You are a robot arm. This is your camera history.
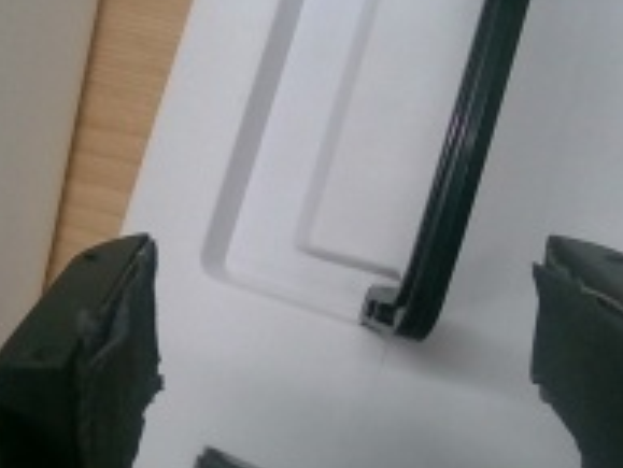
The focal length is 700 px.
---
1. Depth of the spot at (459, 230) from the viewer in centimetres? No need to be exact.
approx. 14 cm
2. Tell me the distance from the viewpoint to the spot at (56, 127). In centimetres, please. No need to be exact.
approx. 26 cm
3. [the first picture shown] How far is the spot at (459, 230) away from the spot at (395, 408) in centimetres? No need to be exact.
approx. 6 cm
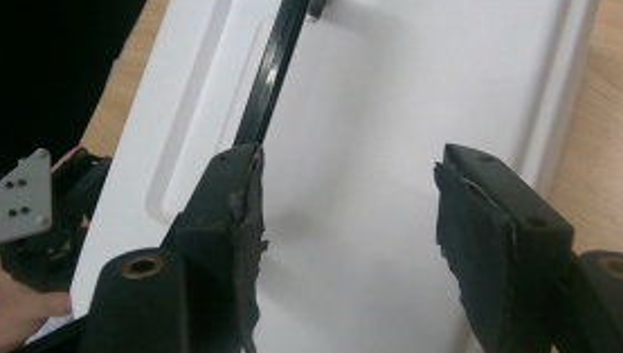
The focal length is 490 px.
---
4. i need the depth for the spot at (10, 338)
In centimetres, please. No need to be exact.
approx. 37 cm
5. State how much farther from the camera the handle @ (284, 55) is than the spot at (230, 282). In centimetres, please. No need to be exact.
approx. 8 cm
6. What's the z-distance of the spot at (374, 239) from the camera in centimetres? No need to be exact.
approx. 16 cm
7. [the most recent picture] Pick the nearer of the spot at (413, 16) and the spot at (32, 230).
the spot at (413, 16)
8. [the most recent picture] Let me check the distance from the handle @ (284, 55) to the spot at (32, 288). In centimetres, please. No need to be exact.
approx. 30 cm
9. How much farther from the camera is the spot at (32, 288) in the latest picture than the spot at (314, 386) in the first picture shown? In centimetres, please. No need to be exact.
17 cm
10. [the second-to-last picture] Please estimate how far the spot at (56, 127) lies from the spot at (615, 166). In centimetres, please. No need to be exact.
approx. 19 cm
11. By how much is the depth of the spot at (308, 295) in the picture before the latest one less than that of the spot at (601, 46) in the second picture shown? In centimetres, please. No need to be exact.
7 cm
